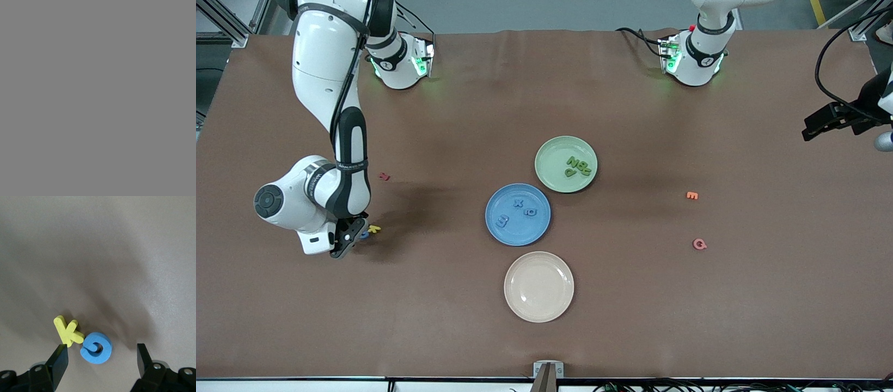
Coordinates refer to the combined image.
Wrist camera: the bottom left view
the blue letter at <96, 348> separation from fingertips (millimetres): 10
